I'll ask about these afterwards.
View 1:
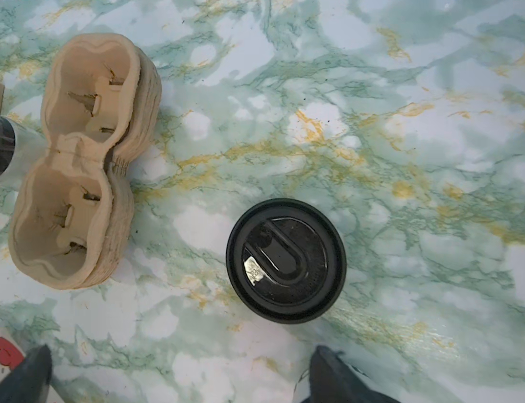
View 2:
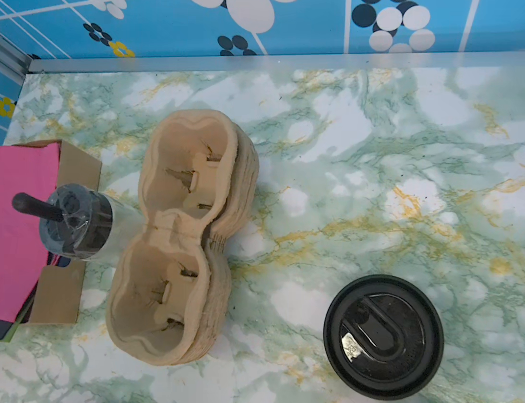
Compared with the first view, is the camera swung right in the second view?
no
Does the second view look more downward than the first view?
no
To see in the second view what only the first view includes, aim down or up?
down
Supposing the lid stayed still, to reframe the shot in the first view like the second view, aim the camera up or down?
up
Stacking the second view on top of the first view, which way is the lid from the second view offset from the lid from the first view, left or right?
right
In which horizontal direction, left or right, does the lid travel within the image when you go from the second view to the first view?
left
